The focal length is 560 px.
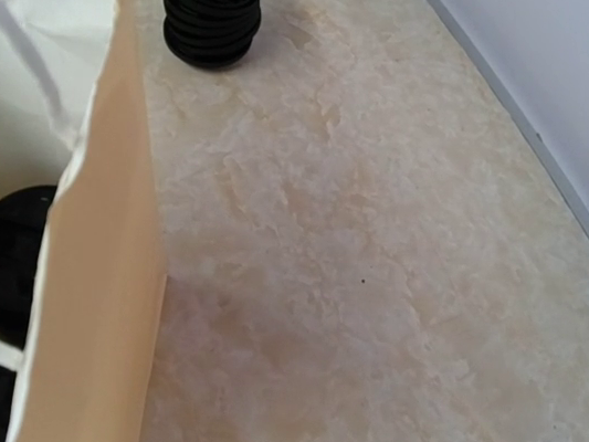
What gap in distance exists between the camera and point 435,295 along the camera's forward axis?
0.47m

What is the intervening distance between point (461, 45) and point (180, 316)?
0.46 metres

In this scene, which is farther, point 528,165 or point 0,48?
point 528,165

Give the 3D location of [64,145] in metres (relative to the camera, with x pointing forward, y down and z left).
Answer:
(0.291, -0.041, 0.125)

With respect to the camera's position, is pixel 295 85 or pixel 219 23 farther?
pixel 295 85

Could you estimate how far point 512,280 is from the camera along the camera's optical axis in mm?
488

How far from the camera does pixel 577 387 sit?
447 mm

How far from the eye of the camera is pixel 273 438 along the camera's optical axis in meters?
0.39

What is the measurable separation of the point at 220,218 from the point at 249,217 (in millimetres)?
24

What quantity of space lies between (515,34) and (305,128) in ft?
0.92

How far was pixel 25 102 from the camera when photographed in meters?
0.26

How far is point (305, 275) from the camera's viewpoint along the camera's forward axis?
454mm

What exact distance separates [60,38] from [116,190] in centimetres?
7.3

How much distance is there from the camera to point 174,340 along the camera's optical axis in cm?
40.7

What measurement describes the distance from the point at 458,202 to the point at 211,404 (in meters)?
0.29

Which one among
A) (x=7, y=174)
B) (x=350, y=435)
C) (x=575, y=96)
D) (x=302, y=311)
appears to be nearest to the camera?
(x=7, y=174)

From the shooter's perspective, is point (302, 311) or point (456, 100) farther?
point (456, 100)

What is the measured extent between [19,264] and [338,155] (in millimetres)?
319

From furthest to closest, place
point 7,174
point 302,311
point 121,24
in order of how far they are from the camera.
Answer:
point 302,311 > point 7,174 > point 121,24

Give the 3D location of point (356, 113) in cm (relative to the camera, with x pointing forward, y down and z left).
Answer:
(55.0, -10.6, -6.1)

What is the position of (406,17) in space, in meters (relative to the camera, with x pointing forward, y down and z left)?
(0.644, -0.242, -0.133)

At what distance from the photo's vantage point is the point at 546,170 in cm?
56.4

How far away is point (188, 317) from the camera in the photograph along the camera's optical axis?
41.8 cm
